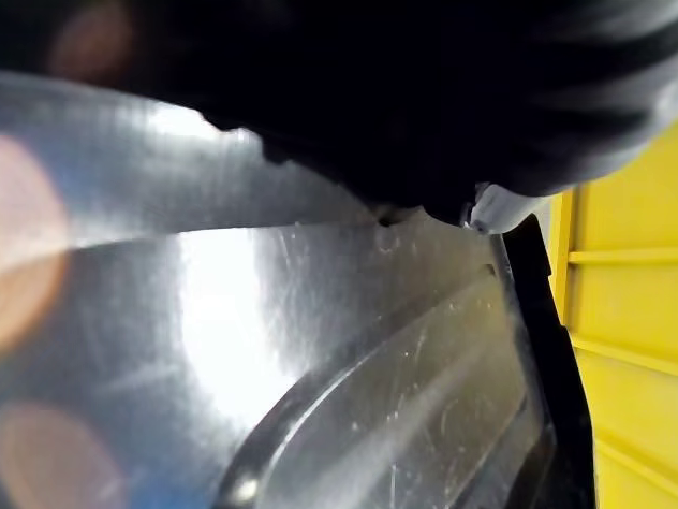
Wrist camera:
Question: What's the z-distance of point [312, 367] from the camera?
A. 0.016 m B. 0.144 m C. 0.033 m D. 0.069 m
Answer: D. 0.069 m

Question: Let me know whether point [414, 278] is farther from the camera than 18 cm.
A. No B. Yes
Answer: A. No

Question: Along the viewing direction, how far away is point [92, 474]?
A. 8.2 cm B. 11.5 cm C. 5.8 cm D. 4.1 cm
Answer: D. 4.1 cm

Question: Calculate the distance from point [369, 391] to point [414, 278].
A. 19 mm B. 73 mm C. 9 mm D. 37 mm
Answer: D. 37 mm

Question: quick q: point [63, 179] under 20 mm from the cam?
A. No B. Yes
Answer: A. No

